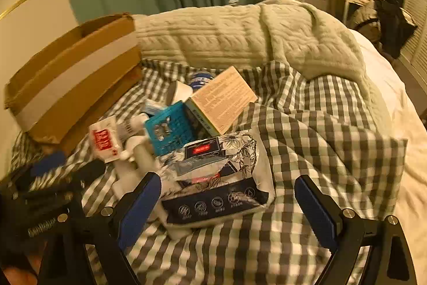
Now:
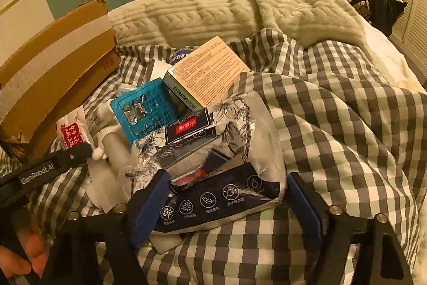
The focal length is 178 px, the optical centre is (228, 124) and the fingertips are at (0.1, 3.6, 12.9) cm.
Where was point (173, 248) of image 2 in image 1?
[184, 238]
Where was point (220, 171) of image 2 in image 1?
[227, 182]
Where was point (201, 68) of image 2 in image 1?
[217, 96]
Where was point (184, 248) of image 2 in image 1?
[194, 237]
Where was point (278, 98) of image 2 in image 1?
[276, 132]
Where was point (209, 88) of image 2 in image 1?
[222, 114]
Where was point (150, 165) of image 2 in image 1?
[169, 172]
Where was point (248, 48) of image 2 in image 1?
[258, 76]
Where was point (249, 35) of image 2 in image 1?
[260, 64]
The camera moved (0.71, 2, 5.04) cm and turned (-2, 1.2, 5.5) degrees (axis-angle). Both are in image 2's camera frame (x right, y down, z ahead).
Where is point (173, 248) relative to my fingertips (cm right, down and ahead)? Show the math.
Same point in image 1: (184, 238)
Lens distortion: too large to triangulate
Depth ~ 11.5 cm
Right of the camera ~ -4.5 cm
Down from the camera ~ 10.2 cm
From the fingertips = (right, down, depth) - fingertips = (-4.5, 10.2, 11.5) - (0.1, 3.6, 12.9) = (-4.6, 6.6, -1.4) cm
Between the fingers? no
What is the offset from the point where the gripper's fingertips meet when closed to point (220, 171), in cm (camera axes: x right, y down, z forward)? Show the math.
Same point in image 1: (227, 182)
Lens distortion: small
Without the rotation = (227, 182) rotated by (2, -1.2, -5.5) degrees = (229, 175)
Disparity in x = 229 - 220 = 9 px, too small to triangulate
Depth ~ 11.1 cm
Right of the camera = (x - centre x) * depth / focal length = (220 - 228) * 11.1 / 178 = -0.5 cm
Down from the camera = (y - centre y) * depth / focal length = (171 - 124) * 11.1 / 178 = 2.9 cm
From the fingertips = (right, down, depth) - fingertips = (-0.5, 2.9, 11.1) - (0.1, 3.6, 12.9) = (-0.6, -0.7, -1.8) cm
Between the fingers? maybe
